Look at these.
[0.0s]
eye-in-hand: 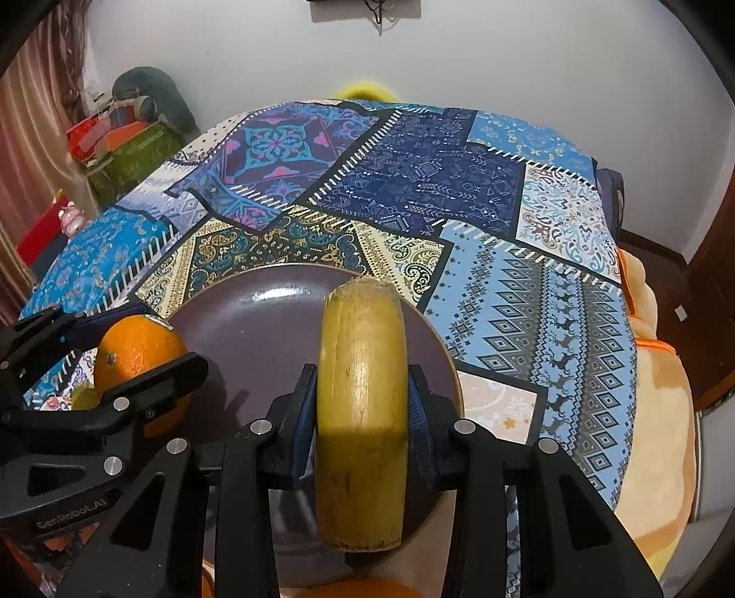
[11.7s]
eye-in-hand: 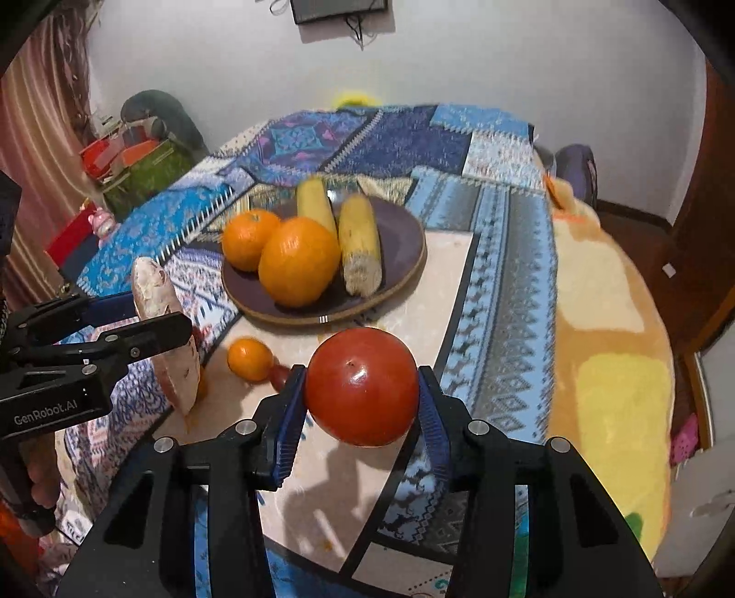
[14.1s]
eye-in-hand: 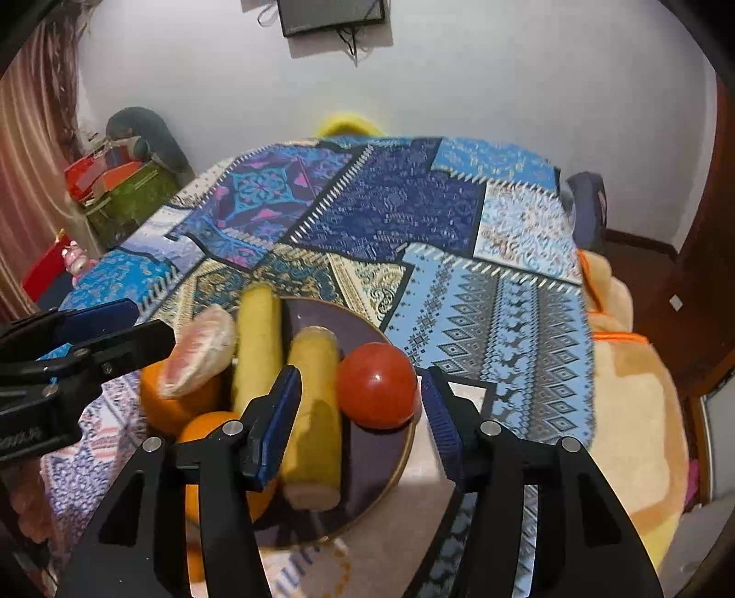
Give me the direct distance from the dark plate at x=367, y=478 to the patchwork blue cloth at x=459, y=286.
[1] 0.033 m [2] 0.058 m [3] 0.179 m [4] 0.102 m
3
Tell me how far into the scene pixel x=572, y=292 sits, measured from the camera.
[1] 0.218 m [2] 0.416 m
1
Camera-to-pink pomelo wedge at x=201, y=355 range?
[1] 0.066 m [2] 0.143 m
2
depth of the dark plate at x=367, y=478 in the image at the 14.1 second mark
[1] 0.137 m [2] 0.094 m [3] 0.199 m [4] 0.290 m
1
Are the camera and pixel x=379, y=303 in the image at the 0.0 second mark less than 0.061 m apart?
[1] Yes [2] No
2
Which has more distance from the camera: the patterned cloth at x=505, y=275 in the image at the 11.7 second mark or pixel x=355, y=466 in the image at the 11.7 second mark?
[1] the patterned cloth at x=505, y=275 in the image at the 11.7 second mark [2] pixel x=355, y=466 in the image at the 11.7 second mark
1
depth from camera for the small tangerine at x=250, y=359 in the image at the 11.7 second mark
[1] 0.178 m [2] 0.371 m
1
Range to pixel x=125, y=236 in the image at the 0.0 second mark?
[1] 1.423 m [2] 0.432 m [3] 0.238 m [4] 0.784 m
3
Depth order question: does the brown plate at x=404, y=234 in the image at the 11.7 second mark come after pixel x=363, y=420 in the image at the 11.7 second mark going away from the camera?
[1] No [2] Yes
2
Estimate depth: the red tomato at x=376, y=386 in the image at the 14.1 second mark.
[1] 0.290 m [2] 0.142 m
2
